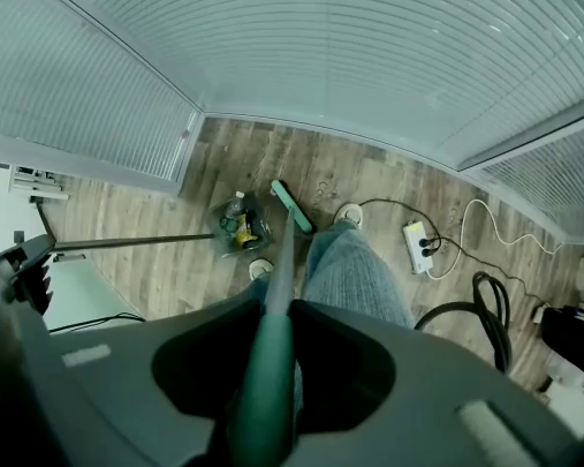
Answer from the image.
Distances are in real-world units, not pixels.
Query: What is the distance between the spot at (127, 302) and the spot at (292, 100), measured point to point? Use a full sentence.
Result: Taking depth into account, the spot at (127, 302) and the spot at (292, 100) are 1658 mm apart.
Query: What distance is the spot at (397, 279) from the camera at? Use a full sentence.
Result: From where the picture was taken, the spot at (397, 279) is about 708 mm away.
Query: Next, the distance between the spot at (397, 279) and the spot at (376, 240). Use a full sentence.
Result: Between the spot at (397, 279) and the spot at (376, 240), the distance is 205 mm.
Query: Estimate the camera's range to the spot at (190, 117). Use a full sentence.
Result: From the viewpoint of this photo, the spot at (190, 117) is 718 mm away.
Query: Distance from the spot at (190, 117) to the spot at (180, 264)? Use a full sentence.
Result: The spot at (180, 264) and the spot at (190, 117) are 809 mm apart.
